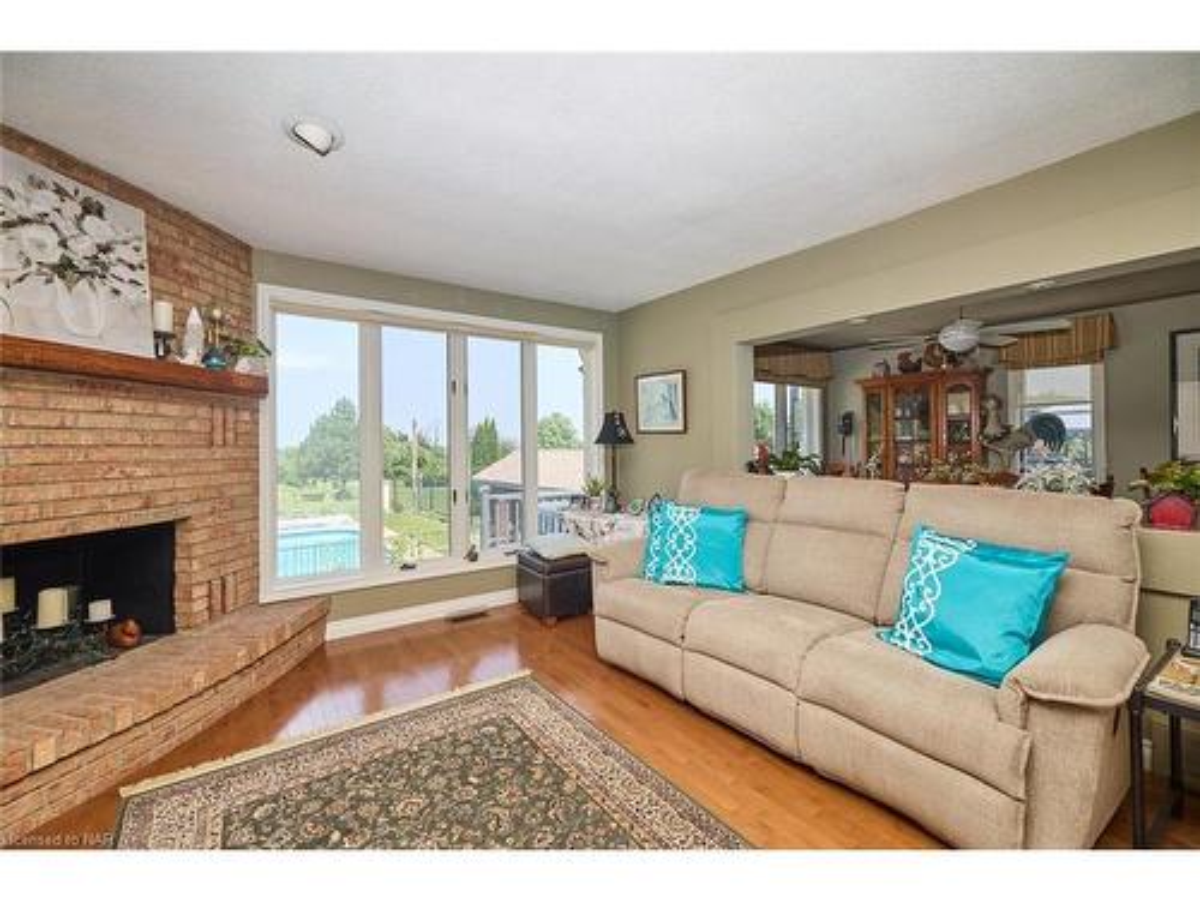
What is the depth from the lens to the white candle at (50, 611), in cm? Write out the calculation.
Edge pixels: (52, 588), (52, 628)
Real size parallel to the image plane ≈ 18.9 cm
Apparent size = 628 − 588 = 40 px
Focal length ≈ 530 px
Distance = focal length × real size ÷ apparent size = 530 × 18.9 ÷ 40 = 250.4 cm
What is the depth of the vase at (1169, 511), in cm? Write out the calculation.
Edge pixels: (1145, 513), (1199, 513)
Real size parallel to the image plane ≈ 19.8 cm
Apparent size = 1199 − 1145 = 54 px
Distance = focal length × real size ÷ apparent size = 530 × 19.8 ÷ 54 = 194.3 cm
